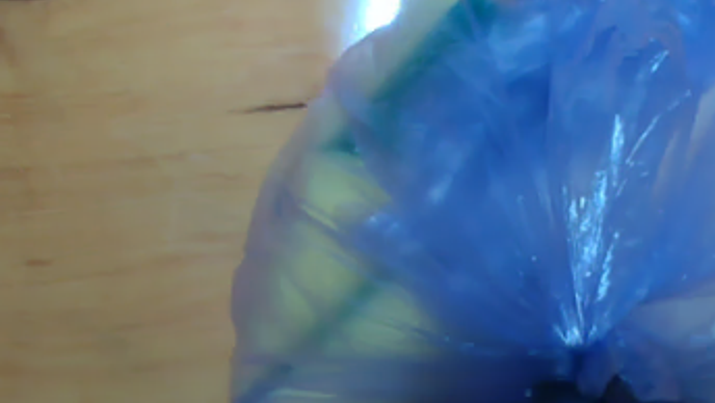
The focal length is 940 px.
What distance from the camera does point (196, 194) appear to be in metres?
0.462

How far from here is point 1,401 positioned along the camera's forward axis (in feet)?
1.544

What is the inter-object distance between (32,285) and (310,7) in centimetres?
19.0

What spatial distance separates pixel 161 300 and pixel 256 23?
0.142 m

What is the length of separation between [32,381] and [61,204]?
86 millimetres

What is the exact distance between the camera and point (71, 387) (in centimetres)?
46.8

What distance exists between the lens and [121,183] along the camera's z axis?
464mm

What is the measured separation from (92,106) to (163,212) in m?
0.062

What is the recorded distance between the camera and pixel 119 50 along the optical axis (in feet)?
1.519

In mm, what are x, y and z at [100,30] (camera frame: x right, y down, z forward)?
(-124, -83, 463)

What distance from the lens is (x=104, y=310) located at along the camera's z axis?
466mm

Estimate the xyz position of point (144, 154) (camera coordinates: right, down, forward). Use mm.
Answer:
(-103, -23, 463)

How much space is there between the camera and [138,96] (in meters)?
0.463

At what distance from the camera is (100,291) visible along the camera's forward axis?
466 mm

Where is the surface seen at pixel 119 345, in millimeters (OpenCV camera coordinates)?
(-114, 70, 466)

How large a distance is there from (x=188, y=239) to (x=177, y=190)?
0.081 feet

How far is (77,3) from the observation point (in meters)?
0.464

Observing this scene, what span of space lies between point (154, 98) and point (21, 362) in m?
0.142
